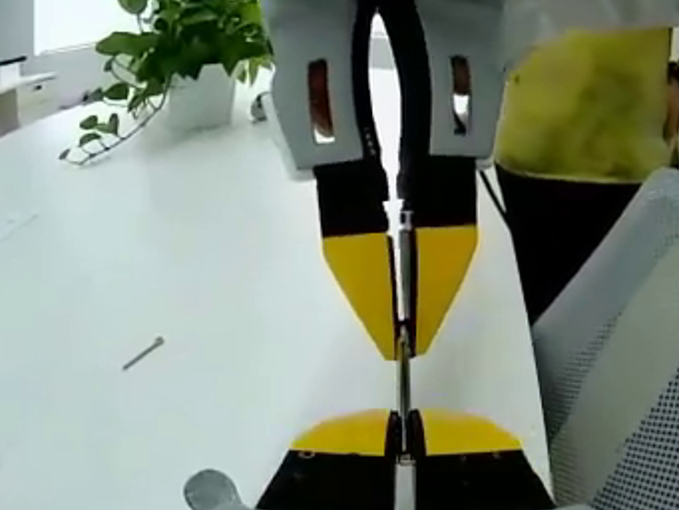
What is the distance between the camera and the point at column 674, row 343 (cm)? 17.5 cm.
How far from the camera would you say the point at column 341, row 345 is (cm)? 28.8 cm.
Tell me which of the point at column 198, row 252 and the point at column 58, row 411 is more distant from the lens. The point at column 198, row 252.
